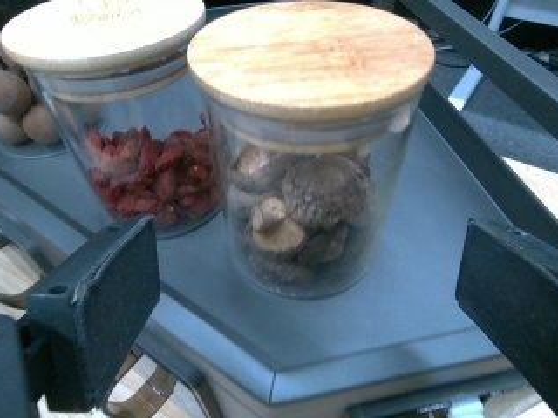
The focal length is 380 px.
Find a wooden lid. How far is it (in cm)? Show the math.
Location: (299, 61)
Edge pixels: (189, 61), (433, 61)
Size in the image = 433 − 189 = 244 px
True size ≈ 6.2 cm
Distance from the camera = focal length × true size ÷ size in the image = 380 × 6.2 ÷ 244 = 9.7 cm
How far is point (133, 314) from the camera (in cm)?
8.2
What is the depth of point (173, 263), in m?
0.162
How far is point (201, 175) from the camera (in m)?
0.157
